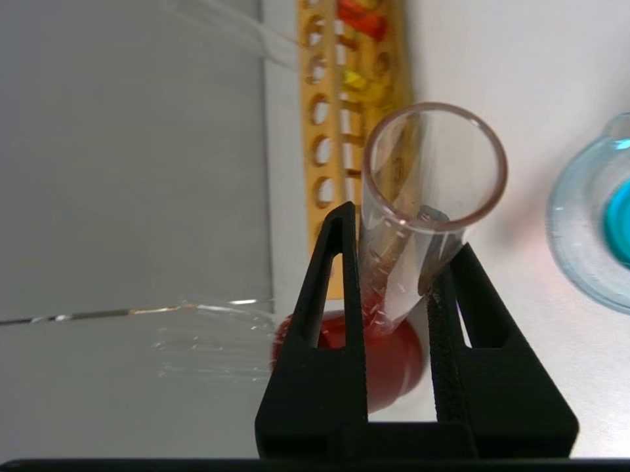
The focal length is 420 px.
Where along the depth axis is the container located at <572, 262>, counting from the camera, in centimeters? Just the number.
21.2

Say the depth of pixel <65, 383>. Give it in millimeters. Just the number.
365

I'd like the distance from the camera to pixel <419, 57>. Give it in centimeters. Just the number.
33.5

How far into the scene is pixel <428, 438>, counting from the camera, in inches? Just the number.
2.4

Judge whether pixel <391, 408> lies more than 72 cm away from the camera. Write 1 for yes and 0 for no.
0

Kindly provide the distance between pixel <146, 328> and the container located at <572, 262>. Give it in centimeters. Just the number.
36.0

